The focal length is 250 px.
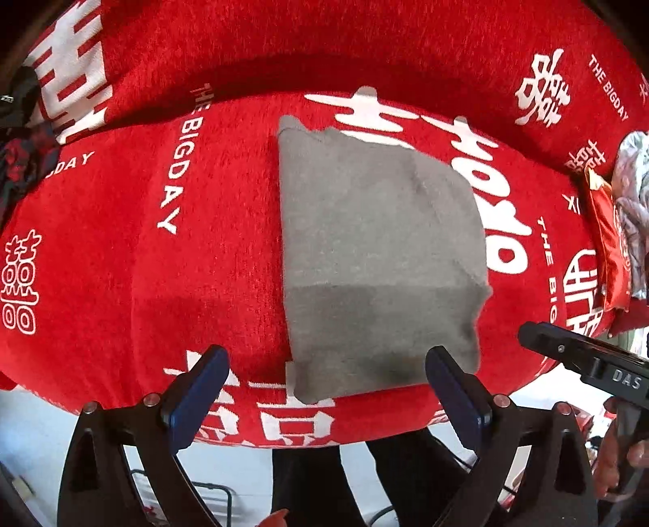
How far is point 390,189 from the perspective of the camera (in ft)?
0.808

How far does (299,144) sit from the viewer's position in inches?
9.43

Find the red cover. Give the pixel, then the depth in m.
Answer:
(122, 264), 0.246 m

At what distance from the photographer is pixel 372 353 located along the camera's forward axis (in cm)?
22.5

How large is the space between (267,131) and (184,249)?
0.615 ft

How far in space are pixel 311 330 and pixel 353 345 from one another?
41 millimetres

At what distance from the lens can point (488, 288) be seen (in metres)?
0.240

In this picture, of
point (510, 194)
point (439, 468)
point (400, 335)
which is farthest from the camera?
point (510, 194)

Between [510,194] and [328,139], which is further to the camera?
[510,194]

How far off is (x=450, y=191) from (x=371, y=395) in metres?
0.259

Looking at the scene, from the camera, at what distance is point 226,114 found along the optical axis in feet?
0.964

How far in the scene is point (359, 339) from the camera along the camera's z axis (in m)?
0.223

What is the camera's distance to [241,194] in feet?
0.878

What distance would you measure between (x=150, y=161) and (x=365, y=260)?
340 millimetres

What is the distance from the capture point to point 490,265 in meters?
0.306

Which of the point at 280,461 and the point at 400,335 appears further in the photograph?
the point at 280,461

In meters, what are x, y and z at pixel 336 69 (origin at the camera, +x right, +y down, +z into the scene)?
(0.015, -0.300, 0.270)

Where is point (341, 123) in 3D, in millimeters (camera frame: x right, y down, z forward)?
(23, -220, 313)
